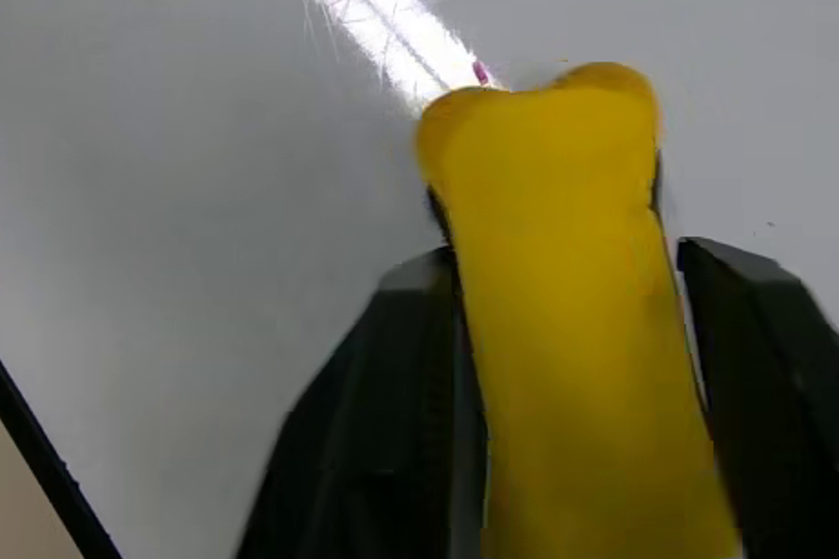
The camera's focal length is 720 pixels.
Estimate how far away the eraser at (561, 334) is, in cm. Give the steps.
True size ≈ 3.0 cm
Endpoints: (471, 351), (681, 312)
Apparent size = √((681 − 471)² + (351 − 312)²) = 214 px
Distance = focal length × true size ÷ apparent size = 720 × 3.0 ÷ 214 = 10.1 cm
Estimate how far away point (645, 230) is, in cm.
10.4
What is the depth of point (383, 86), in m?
0.135
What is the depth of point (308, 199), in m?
0.130
